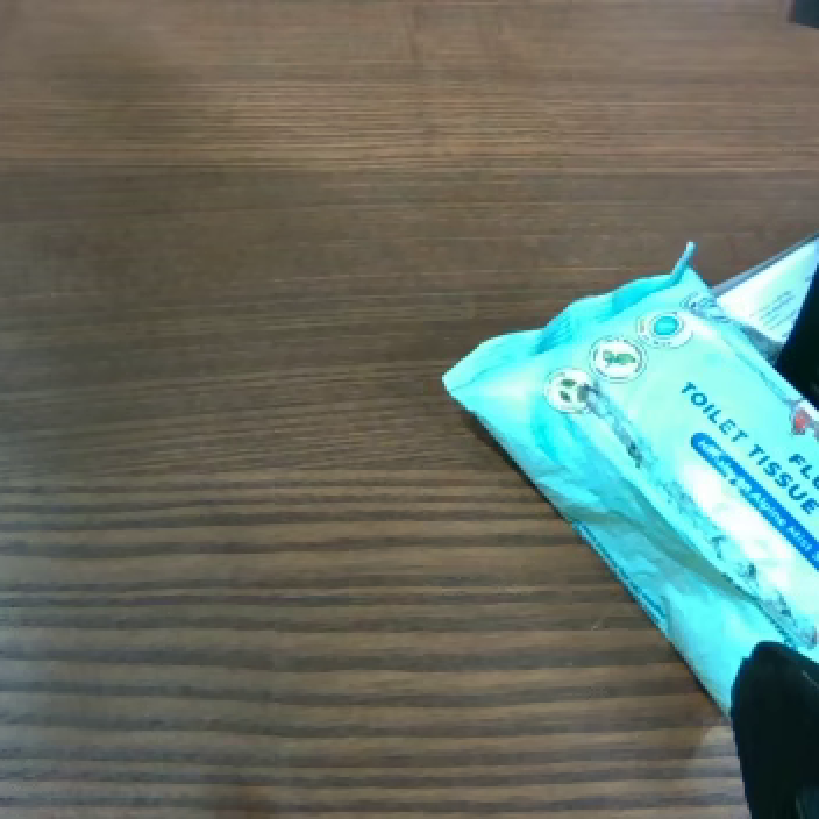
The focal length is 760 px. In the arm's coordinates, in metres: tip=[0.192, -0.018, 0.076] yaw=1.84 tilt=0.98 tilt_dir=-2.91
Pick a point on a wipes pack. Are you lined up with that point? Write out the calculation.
Wipes pack: pixel (764, 545)
Spot straight below the gripper: (319, 763)
Error right in the picture ~ 0.099 m
Error up in the picture ~ 0.043 m
Picture right, in the arm's axes = (cos(yaw), sin(yaw)) = (cos(1.84), sin(1.84)) = (-0.266, 0.964)
Picture up, in the arm's axes = (-sin(yaw), cos(yaw)) = (-0.964, -0.266)
Move = error right * picture right + error up * picture up = 0.099 * (-0.266, 0.964) + 0.043 * (-0.964, -0.266) = (-0.068, 0.084) m
Target = tip + move = (0.192, -0.018) + (-0.068, 0.084) = (0.124, 0.066) m
Distance to move = sqrt((-0.068)**2 + 0.084**2) = 0.108 m
Lined up (within 0.02 m)? 0.108 >= 0.02, so no
